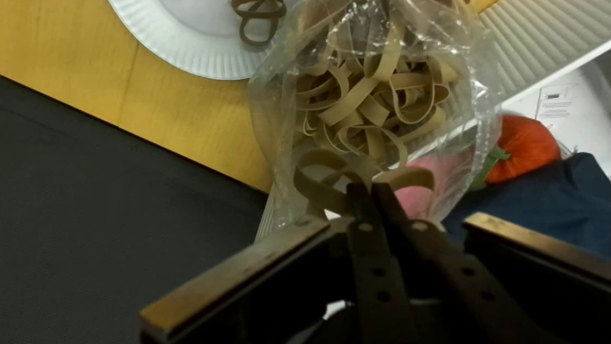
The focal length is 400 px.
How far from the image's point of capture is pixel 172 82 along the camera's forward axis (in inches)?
18.61

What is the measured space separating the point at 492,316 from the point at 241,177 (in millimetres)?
491

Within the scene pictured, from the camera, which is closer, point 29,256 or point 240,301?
point 240,301

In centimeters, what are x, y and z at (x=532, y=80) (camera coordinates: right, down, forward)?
(14.9, -6.0, 26.6)

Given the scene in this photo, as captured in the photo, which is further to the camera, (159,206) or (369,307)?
(159,206)

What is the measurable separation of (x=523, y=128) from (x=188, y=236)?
41.3 centimetres

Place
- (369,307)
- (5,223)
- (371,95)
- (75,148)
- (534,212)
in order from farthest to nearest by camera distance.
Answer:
(75,148), (5,223), (534,212), (371,95), (369,307)

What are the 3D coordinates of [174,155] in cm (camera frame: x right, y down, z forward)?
(-18.0, -2.3, 55.5)

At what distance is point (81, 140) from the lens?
0.536 metres

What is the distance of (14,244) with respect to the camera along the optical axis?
44.8 centimetres

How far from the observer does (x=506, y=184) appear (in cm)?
42.0

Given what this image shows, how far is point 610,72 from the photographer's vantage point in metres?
0.414

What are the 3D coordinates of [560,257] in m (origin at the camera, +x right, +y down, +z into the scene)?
(0.067, 0.022, 0.108)

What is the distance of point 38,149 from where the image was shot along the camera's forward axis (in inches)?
20.18

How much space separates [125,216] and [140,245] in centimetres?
4.3

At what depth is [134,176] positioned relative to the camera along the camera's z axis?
542 mm

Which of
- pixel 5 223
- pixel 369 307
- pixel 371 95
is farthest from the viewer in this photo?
pixel 5 223

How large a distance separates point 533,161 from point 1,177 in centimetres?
59.7

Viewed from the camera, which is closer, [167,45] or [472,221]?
[472,221]

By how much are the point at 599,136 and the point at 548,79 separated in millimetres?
273

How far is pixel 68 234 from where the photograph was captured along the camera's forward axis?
47.3 centimetres

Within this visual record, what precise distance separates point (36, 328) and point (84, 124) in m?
0.254

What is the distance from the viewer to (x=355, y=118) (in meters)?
0.258
